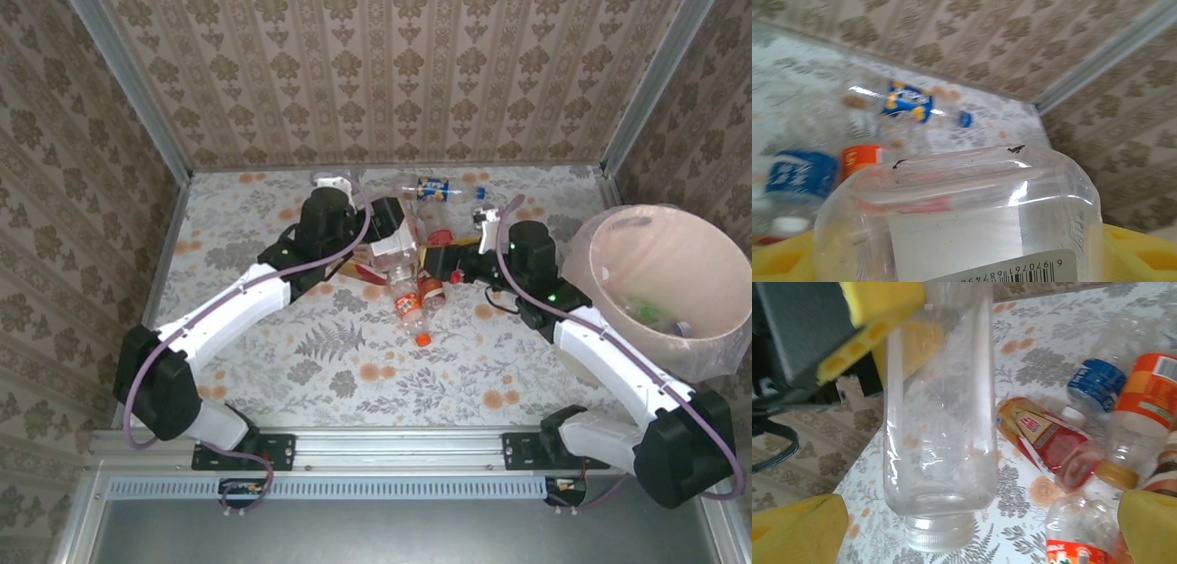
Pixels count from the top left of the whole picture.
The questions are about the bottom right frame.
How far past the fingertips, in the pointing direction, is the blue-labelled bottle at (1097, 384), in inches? 9.3 in.
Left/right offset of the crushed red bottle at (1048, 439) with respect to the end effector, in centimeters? Right: 7.9 cm.
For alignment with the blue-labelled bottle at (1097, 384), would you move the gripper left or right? Right.
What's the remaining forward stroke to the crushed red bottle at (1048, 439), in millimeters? 196 mm.
